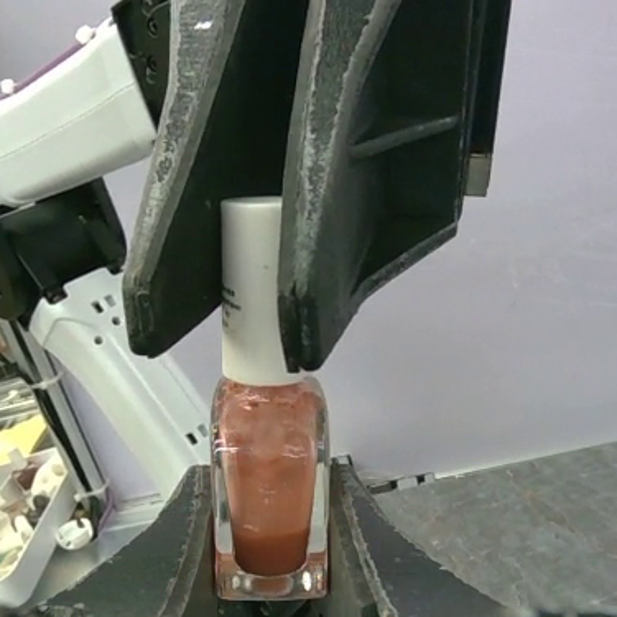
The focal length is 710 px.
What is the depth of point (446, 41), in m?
0.122
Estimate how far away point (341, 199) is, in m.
0.107
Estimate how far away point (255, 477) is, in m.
0.119
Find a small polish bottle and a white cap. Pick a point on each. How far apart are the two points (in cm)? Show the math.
Small polish bottle: at (270, 403), depth ≈ 12.1 cm
White cap: at (250, 214), depth ≈ 11.2 cm
Gap in the image plane ≈ 3.0 cm
Depth gap = 12.1 - 11.2 = 0.9 cm
Total distance = √(gap in the image plane² + depth gap²) = √(3.0² + 0.9²) = 3.1 cm
